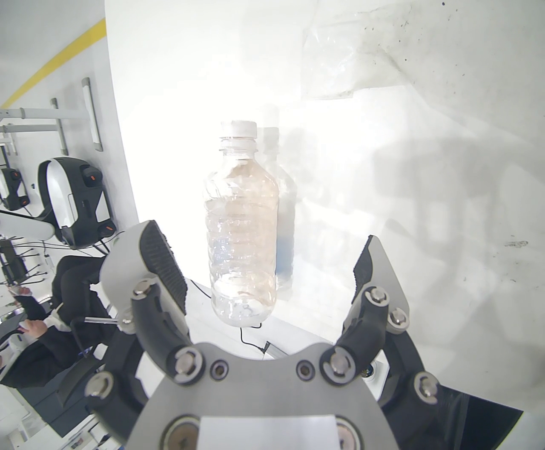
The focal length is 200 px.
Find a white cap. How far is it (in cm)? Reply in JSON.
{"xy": [235, 128], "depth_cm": 14.6}
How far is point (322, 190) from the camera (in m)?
0.17
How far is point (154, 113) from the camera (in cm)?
23.9
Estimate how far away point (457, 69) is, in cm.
10.7
